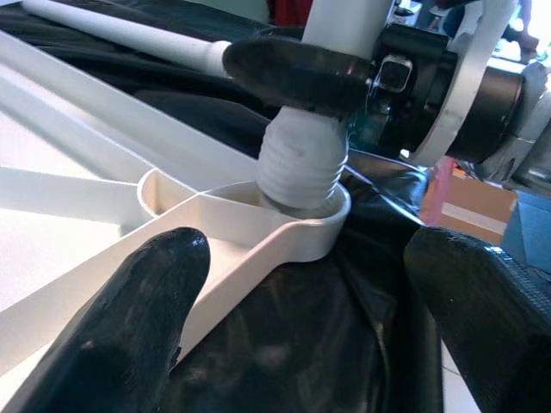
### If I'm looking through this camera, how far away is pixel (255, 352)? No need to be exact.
Approximately 18 cm.

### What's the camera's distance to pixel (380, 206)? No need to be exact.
I'd estimate 26 cm.

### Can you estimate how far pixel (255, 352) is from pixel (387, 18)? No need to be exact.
Roughly 17 cm.

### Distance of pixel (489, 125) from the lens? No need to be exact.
Somewhere near 15 cm.

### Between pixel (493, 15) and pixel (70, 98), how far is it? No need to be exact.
Close to 33 cm.

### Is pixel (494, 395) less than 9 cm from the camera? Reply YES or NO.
YES

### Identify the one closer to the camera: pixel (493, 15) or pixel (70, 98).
Pixel (493, 15) is closest.

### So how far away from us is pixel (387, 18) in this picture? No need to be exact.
Somewhere near 15 cm.

